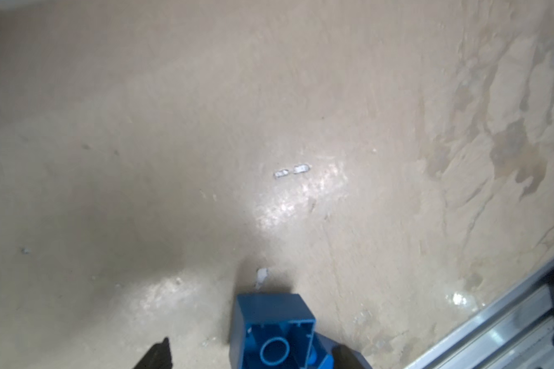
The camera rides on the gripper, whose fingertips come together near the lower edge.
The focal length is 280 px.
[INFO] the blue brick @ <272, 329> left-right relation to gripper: right
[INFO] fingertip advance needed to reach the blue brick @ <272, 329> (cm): 2
